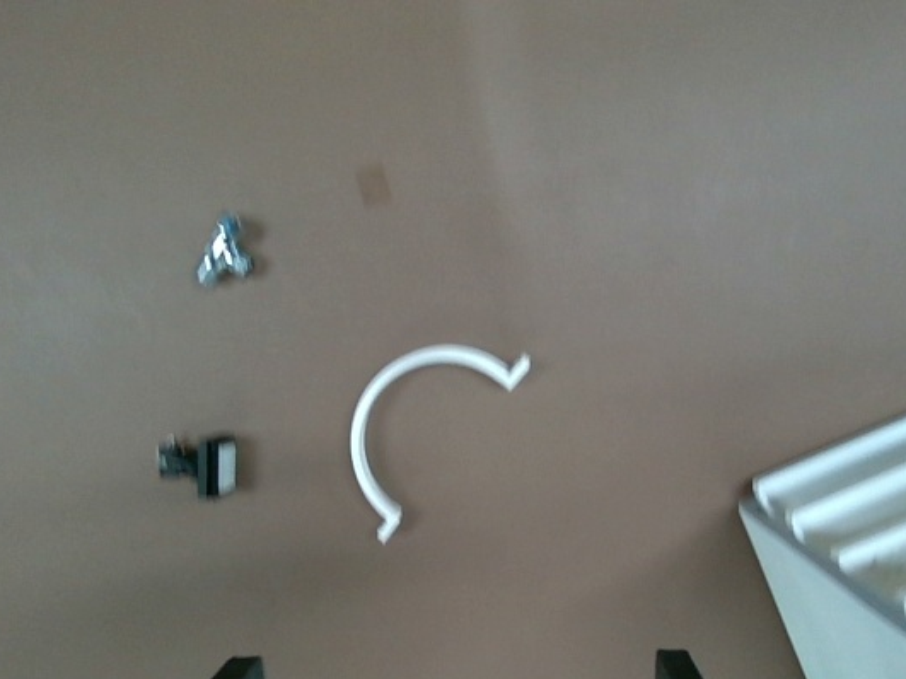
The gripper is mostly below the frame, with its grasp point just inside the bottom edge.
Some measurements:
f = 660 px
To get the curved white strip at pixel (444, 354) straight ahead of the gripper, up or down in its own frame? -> up
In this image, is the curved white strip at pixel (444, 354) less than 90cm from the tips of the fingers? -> yes
